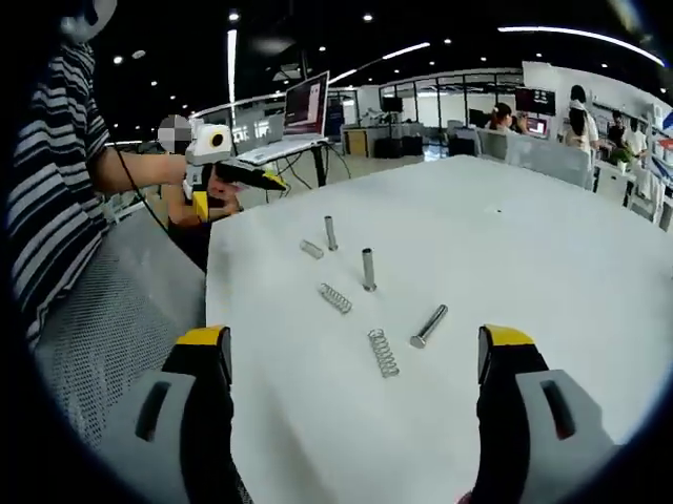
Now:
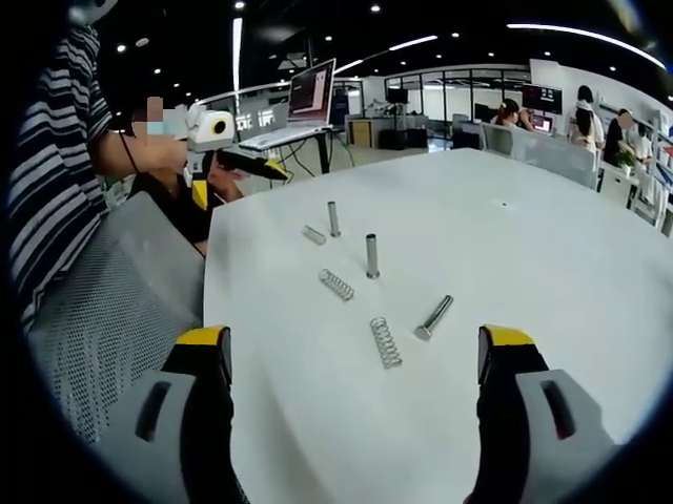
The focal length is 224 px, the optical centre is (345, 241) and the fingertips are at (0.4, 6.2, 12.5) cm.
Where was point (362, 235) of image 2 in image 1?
[358, 249]
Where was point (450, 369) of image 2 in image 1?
[445, 376]
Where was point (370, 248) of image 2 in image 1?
[367, 261]
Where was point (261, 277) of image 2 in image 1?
[261, 291]
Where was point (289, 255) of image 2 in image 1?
[288, 269]
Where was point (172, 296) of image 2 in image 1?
[175, 312]
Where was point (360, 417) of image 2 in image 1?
[358, 423]
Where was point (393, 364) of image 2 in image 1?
[391, 373]
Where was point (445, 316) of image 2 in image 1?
[440, 325]
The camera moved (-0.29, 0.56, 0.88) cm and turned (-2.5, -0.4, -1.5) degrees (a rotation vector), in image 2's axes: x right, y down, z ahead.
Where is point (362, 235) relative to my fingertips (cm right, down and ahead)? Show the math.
Same point in image 1: (358, 249)
Lens distortion: small
With the camera's turn undone = (358, 249) rotated by (2.5, 0.4, 1.5) degrees = (359, 240)
Parallax in y = 240 − 235 = 5 px, too small to triangulate
Estimated depth ≈ 36.9 cm
Right of the camera = (x − centre x) × depth / focal length = (362 − 345) × 36.9 / 224 = 2.8 cm
Down from the camera = (y − centre y) × depth / focal length = (235 − 241) × 36.9 / 224 = -1.0 cm
Offset = (right, down, depth) − fingertips = (2.8, -1.0, 36.9) − (0.4, 6.2, 12.5) = (2.4, -7.2, 24.4) cm
Between the fingers? no
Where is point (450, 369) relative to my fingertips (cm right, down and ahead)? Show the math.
Same point in image 1: (445, 376)
Lens distortion: too large to triangulate
Estimated depth ≈ 15.5 cm
Right of the camera ≈ 9.1 cm
Down from the camera ≈ 11.1 cm
Offset = (right, down, depth) − fingertips = (9.1, 11.1, 15.5) − (0.4, 6.2, 12.5) = (8.7, 4.9, 3.0) cm
Between the fingers? no
